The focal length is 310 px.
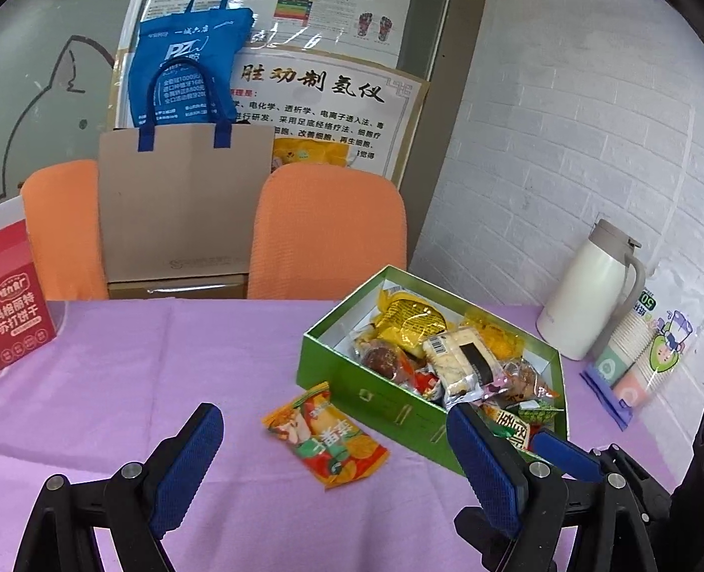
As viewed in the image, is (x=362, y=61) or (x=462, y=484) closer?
(x=462, y=484)

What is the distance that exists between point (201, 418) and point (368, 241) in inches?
25.26

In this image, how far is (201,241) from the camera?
668 millimetres

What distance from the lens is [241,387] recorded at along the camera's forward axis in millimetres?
280

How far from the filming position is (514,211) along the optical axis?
2.375 ft

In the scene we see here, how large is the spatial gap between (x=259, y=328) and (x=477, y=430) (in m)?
0.317

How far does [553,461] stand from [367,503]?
0.150 meters

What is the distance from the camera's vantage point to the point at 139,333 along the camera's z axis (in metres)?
0.299

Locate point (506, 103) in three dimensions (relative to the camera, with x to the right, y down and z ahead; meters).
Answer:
(0.452, -0.544, 0.703)

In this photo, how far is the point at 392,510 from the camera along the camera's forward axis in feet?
0.667

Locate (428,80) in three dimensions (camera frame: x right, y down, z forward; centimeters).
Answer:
(25.7, -68.3, 82.8)

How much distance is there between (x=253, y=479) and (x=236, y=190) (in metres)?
0.620

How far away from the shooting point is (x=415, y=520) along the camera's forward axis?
0.197m

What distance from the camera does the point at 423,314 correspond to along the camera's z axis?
0.330 metres

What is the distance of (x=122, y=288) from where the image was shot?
0.609 m

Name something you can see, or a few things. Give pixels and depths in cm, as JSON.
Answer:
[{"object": "white thermos jug", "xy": [594, 293], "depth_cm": 41.6}, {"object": "green box", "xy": [384, 401], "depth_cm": 25.1}, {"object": "paper bag", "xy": [184, 205], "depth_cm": 61.3}]

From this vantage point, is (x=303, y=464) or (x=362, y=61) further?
(x=362, y=61)

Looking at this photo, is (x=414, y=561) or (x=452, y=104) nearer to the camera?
(x=414, y=561)
